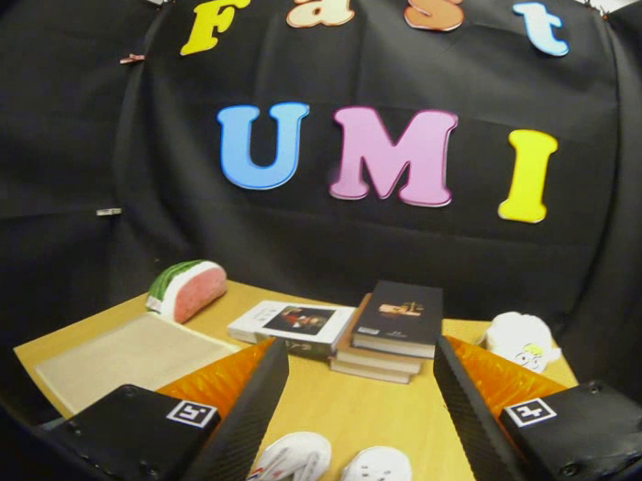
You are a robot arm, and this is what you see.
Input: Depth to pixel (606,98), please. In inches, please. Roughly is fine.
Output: 20
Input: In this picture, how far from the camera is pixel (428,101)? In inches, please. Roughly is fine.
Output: 29
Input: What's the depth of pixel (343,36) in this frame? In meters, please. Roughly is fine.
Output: 0.73
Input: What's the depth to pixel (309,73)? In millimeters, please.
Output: 801
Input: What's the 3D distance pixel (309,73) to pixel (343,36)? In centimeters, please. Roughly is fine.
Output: 18
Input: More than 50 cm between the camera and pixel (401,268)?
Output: Yes
